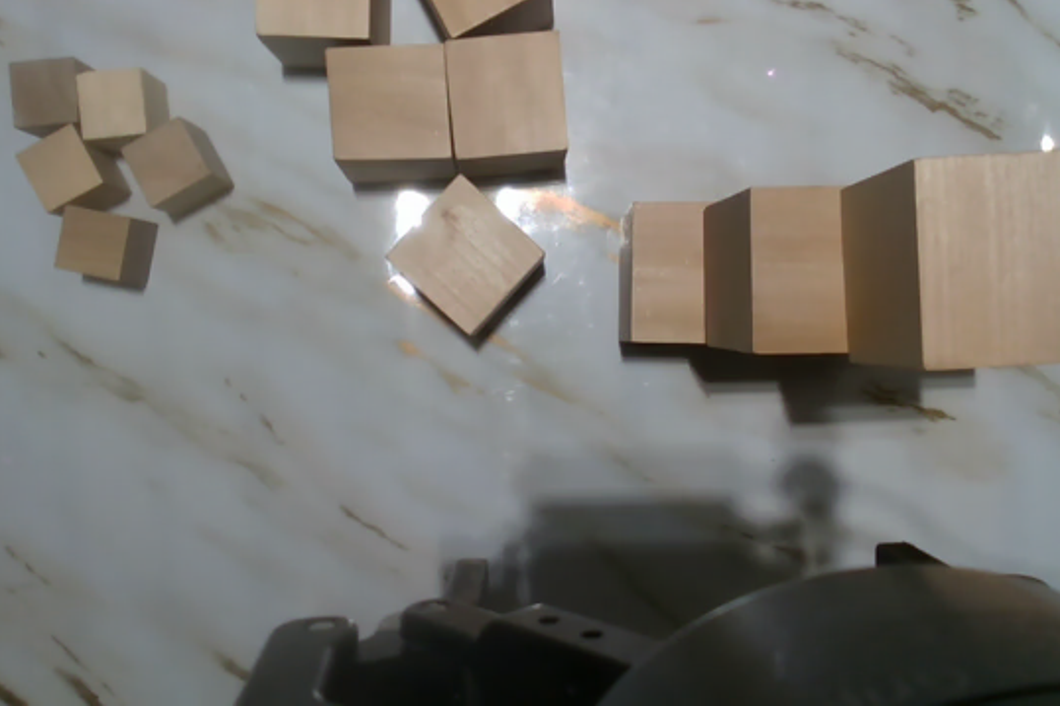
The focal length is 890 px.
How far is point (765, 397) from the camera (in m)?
0.427
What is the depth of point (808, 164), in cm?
42.3
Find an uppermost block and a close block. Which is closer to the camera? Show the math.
Uppermost block: pixel (984, 233), depth ≈ 25.4 cm
Close block: pixel (465, 259), depth ≈ 37.9 cm
Compare the depths: 25.4 < 37.9
Answer: uppermost block
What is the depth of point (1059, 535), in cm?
42.7
